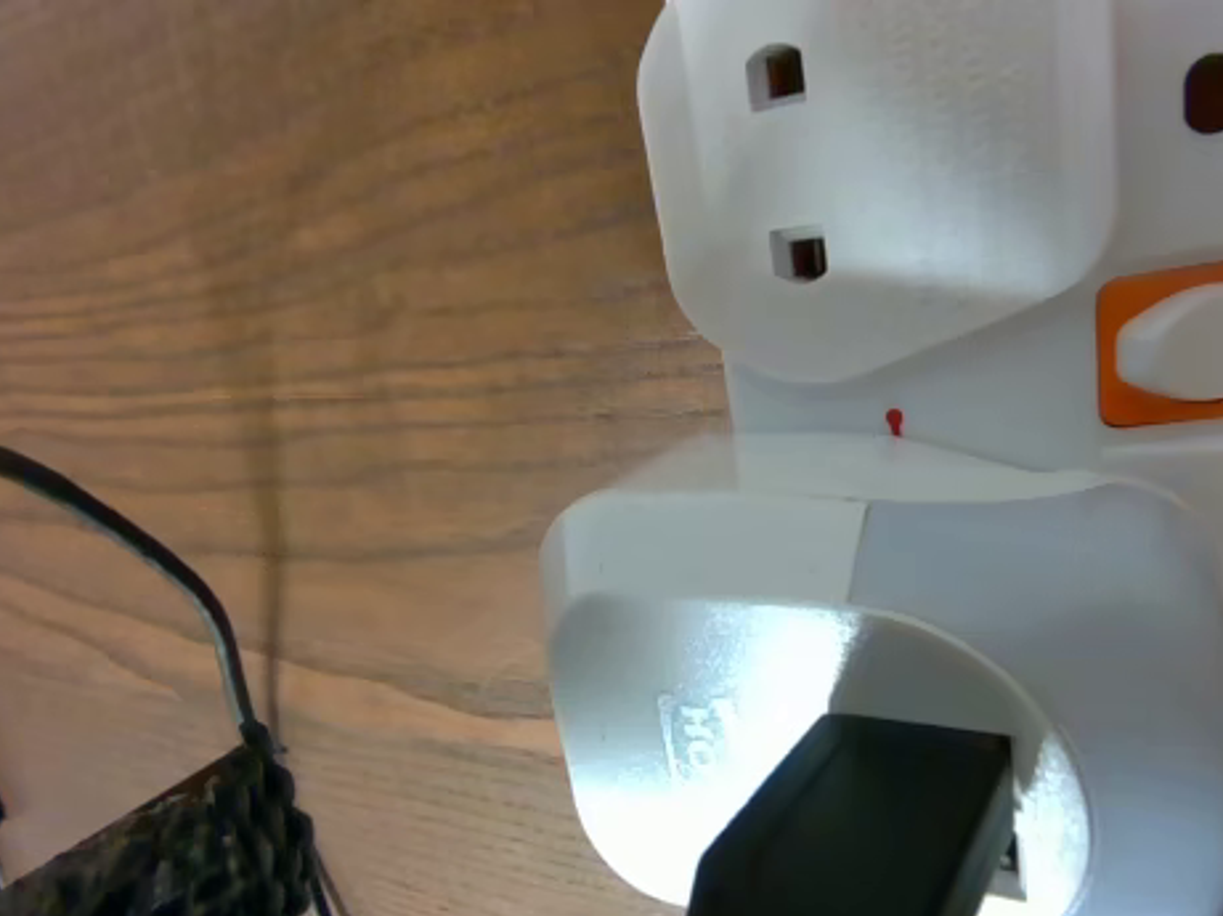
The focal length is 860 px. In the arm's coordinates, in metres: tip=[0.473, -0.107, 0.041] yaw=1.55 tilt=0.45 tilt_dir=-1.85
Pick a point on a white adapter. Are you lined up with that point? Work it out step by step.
White adapter: pixel (1012, 197)
Going straight down, the gripper lands at: (693, 789)
Gap right in the picture: about 0.025 m
Gap up in the picture: about 0.062 m
Picture right, in the arm's axes = (cos(yaw), sin(yaw)) = (cos(1.55), sin(1.55)) = (0.021, 1.000)
Picture up, in the arm's axes = (-sin(yaw), cos(yaw)) = (-1.000, 0.021)
Move = gap right * picture right + gap up * picture up = 0.025 * (0.021, 1.000) + 0.062 * (-1.000, 0.021) = (-0.061, 0.026) m
Goal = tip + move = (0.473, -0.107) + (-0.061, 0.026) = (0.412, -0.081) m
Length of the move = sqrt((-0.061)^2 + 0.026^2) = 0.066 m
Lined up (within 0.02 m)? 0.066 >= 0.02, so no
